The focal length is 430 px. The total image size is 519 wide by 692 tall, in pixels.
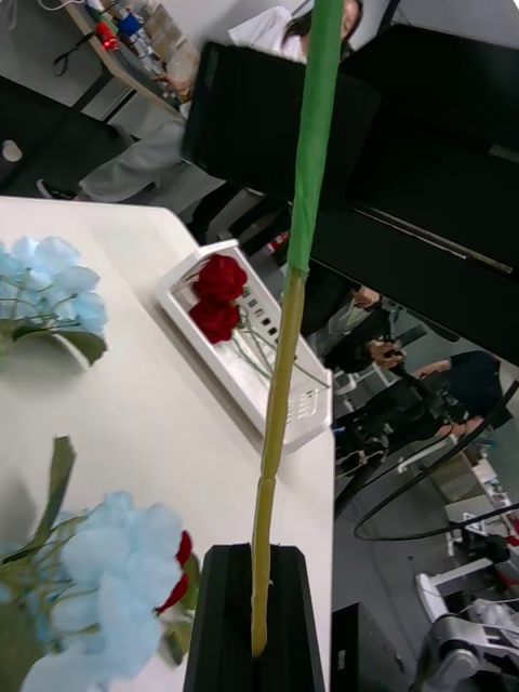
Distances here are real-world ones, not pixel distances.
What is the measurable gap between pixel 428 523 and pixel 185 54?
474.8 centimetres

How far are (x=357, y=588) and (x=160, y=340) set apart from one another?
244.9cm

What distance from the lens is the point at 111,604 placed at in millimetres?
220

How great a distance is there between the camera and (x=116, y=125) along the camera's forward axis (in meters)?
3.35

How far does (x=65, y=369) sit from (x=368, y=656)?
6.265 ft

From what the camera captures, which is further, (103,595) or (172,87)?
(172,87)

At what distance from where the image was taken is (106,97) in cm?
311.7

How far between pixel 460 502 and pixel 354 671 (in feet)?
12.16

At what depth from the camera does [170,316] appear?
0.69 m

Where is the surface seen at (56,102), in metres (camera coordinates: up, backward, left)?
(1.544, -2.648, 1.267)

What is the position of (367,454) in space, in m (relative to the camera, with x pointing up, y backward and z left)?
(-0.326, -1.275, -0.329)

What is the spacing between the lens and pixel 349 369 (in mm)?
1854

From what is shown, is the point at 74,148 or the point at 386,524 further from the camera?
the point at 386,524

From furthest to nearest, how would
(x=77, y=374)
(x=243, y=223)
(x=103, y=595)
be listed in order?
(x=243, y=223) → (x=77, y=374) → (x=103, y=595)

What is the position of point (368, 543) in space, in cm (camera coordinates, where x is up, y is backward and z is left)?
(-140.5, -300.2, -78.7)

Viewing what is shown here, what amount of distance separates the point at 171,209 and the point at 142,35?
0.83 metres

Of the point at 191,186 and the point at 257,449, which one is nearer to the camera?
the point at 257,449

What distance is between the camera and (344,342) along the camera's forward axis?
182.3cm

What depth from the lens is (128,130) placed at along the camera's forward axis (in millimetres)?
3494

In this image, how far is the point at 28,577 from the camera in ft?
0.80

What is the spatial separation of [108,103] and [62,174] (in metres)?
1.22

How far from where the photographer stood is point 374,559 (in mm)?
2942

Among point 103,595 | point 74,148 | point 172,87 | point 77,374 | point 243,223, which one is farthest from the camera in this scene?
point 243,223
